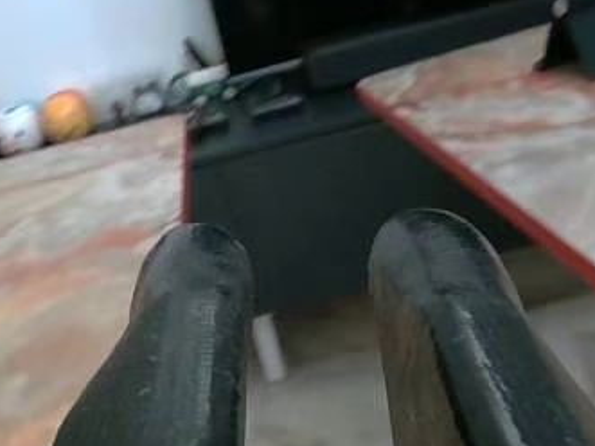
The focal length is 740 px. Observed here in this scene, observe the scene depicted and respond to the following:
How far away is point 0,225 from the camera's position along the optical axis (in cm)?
70.5

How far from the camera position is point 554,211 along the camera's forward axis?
0.472 m

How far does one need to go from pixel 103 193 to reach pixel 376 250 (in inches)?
26.01

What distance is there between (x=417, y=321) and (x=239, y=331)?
0.063 ft

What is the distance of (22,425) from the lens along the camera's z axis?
15.38 inches

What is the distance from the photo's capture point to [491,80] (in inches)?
30.10

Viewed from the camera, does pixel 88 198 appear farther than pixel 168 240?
Yes

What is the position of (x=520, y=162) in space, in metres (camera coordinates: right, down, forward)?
(0.169, -0.046, 0.555)

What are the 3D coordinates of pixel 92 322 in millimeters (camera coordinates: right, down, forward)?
(-139, 68, 482)

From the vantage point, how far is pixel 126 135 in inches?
35.87

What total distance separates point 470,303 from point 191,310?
0.029m

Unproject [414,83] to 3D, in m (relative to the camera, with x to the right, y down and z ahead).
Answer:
(0.131, -0.159, 0.822)

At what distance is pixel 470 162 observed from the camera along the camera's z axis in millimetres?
579

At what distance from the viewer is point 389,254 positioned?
0.096 meters

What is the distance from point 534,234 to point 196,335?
43.5cm

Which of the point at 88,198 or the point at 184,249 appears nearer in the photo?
the point at 184,249

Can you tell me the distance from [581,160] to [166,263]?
49.7 centimetres

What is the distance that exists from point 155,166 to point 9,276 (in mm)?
230

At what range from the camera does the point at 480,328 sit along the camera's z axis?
0.070 m

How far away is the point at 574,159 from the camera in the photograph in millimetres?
539
